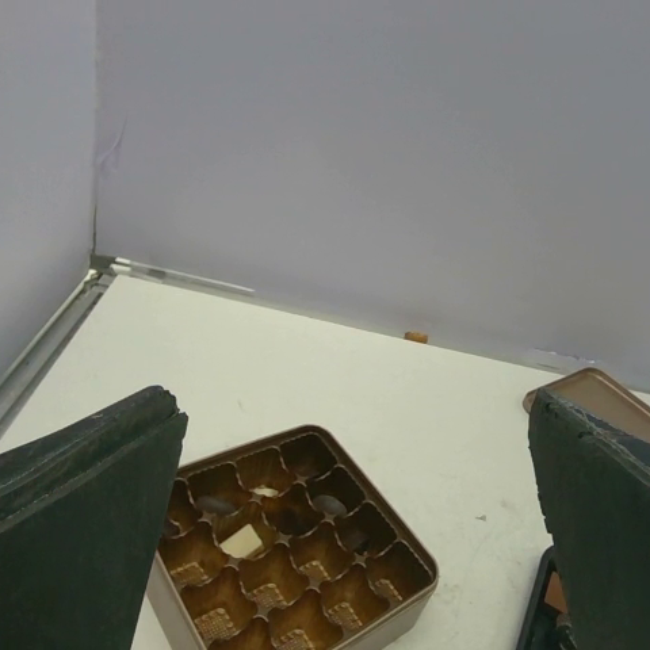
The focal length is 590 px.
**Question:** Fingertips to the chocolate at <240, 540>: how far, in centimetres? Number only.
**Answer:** 35.2

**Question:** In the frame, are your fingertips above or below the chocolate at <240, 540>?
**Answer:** above

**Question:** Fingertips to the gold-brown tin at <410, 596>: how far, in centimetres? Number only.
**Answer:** 32.5

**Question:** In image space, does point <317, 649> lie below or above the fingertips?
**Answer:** below

